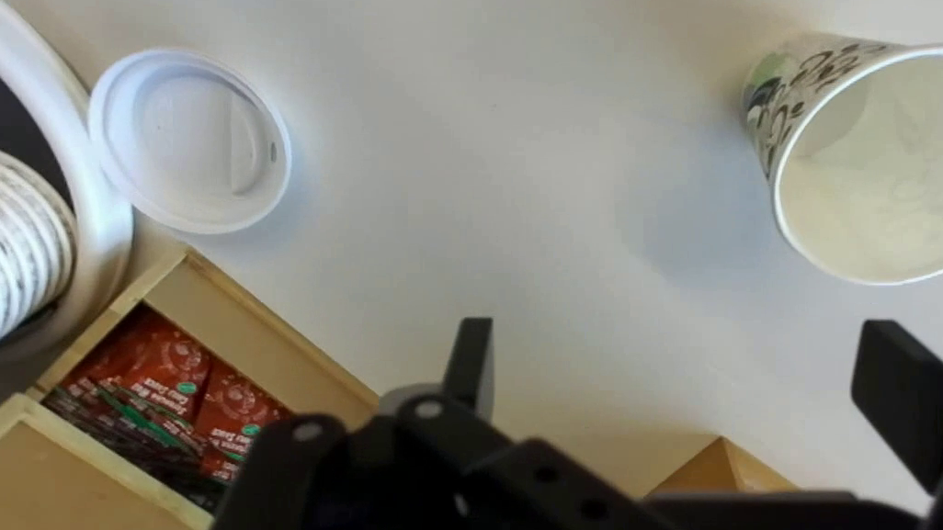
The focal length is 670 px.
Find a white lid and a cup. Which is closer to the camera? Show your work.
White lid: at (193, 141), depth ≈ 34.1 cm
Cup: at (908, 165), depth ≈ 28.0 cm
Compare the depths: 28.0 < 34.1
Closer: cup
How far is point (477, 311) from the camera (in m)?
0.395
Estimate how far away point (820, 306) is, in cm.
38.9
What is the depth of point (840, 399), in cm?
42.1
